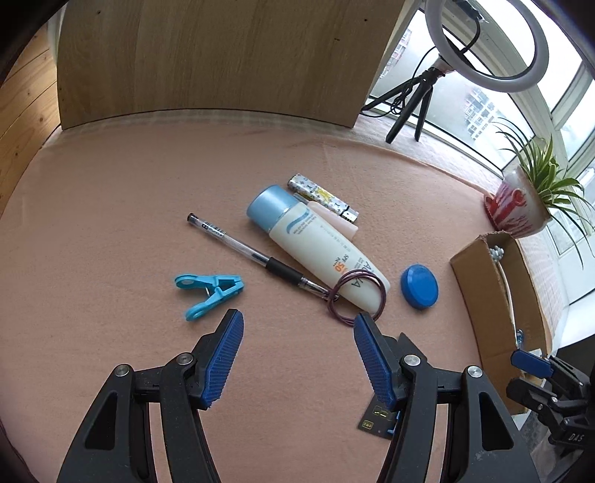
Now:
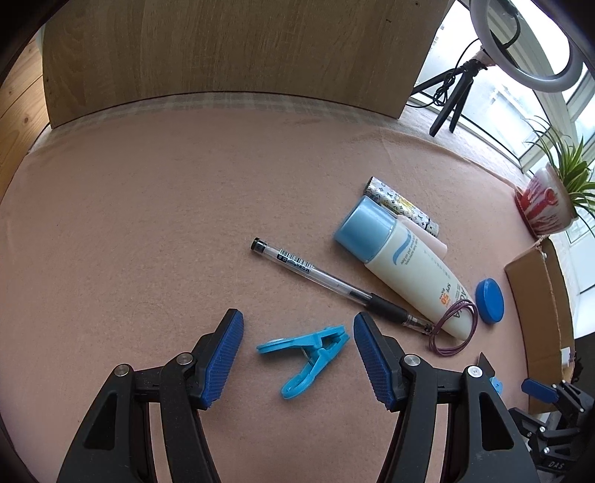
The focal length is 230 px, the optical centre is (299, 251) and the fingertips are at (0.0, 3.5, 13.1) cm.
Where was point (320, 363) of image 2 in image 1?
[215, 298]
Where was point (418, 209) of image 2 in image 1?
[338, 199]
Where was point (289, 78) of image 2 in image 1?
[250, 96]
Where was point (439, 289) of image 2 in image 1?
[333, 257]
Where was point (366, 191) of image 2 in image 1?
[288, 184]
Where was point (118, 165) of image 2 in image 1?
[111, 163]
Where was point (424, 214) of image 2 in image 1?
[344, 203]
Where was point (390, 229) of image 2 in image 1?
[288, 207]
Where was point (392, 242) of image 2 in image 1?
[288, 216]
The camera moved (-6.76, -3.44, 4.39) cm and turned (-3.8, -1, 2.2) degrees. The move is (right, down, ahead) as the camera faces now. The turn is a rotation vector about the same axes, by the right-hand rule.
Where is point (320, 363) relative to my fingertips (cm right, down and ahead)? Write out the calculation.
In image 1: (215, 298)
Lens distortion: too large to triangulate
Depth by eye ≈ 11.0 cm
Right of the camera ≈ 1.1 cm
Down from the camera ≈ 5.9 cm
From the fingertips = (right, down, depth) - fingertips = (1.1, 5.9, 11.0) - (0.0, 3.5, 13.1) = (1.1, 2.4, -2.1) cm
Is that point where the fingertips would close? maybe
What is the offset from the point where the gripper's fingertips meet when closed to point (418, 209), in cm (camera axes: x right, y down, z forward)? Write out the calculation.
In image 1: (338, 199)
Lens distortion: too large to triangulate
Depth by eye ≈ 19.0 cm
Right of the camera ≈ 11.0 cm
Down from the camera ≈ -3.9 cm
From the fingertips = (right, down, depth) - fingertips = (11.0, -3.9, 19.0) - (0.0, 3.5, 13.1) = (11.0, -7.4, 5.9) cm
Is that point where the fingertips would close? no
